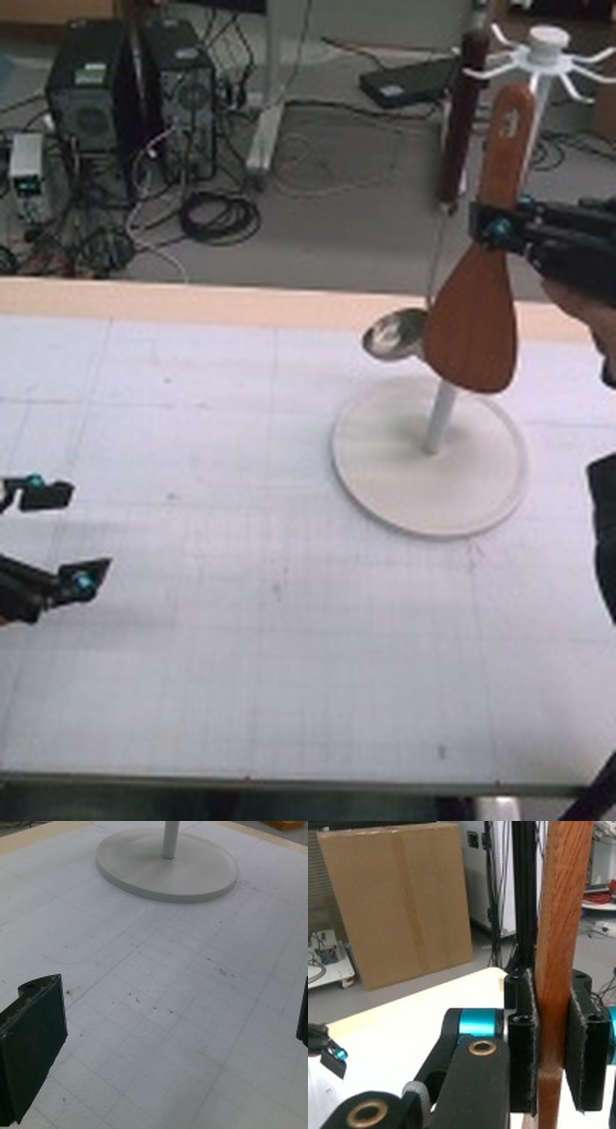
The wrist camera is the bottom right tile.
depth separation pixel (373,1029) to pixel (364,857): 1.13m
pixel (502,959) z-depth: 2.26m
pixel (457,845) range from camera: 1.98m
